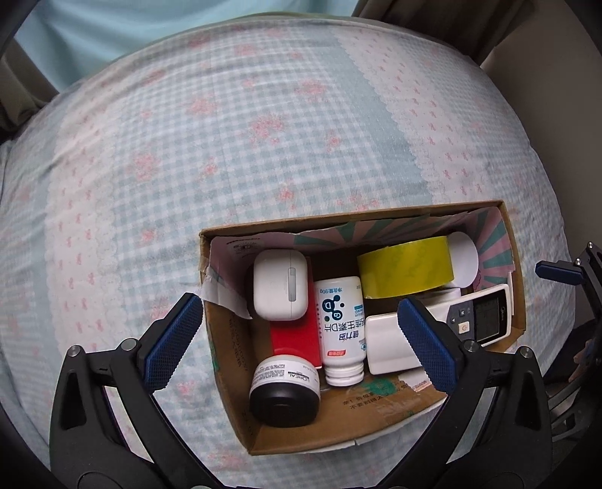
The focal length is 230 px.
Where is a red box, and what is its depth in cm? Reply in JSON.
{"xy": [297, 340], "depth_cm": 19.2}
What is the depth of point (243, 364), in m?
0.169
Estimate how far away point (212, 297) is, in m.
0.143
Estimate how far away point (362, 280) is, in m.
0.215
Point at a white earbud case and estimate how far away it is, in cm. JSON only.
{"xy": [280, 286], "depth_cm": 18.0}
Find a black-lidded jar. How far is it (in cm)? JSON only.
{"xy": [284, 394], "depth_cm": 13.6}
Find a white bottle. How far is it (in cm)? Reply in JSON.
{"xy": [340, 327], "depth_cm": 19.6}
